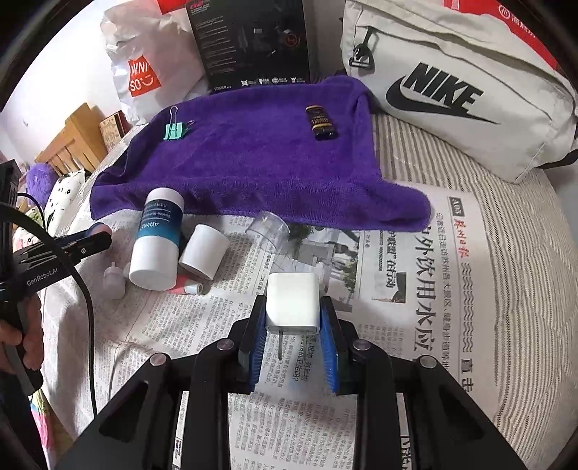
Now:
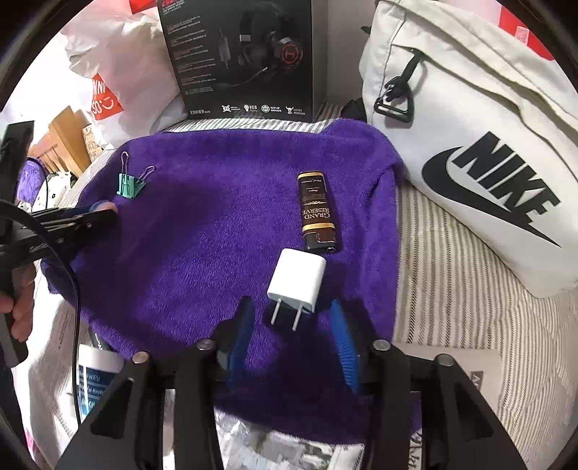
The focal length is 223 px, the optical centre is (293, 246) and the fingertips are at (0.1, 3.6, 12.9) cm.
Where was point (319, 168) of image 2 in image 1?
[319, 103]
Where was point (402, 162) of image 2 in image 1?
[371, 93]
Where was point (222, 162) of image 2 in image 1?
[251, 108]
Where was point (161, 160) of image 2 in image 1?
[201, 114]
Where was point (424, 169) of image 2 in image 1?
[387, 95]
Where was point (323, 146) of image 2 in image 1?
[321, 89]
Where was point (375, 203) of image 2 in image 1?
[357, 115]
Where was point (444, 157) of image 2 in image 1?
[397, 84]
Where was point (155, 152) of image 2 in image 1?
[196, 109]
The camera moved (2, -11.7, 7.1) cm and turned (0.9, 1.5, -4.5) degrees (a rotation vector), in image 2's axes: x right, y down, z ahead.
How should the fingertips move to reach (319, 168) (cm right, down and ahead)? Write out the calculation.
In image 1: (319, 103)
Lens distortion: too large to triangulate
Depth by eye ≈ 19.0 cm
Right of the camera ≈ 2.3 cm
Down from the camera ≈ -6.9 cm
Offset = (right, down, depth) − fingertips = (2.3, -6.9, 19.0) − (0.1, 3.6, 12.9) = (2.2, -10.5, 6.1) cm
Between the fingers? no
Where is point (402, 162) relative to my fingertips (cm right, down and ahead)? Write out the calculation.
In image 1: (371, 93)
Lens distortion: too large to triangulate
Depth by eye ≈ 15.7 cm
Right of the camera ≈ 8.8 cm
Down from the camera ≈ -6.8 cm
Offset = (right, down, depth) − fingertips = (8.8, -6.8, 15.7) − (0.1, 3.6, 12.9) = (8.7, -10.4, 2.8) cm
Between the fingers? no
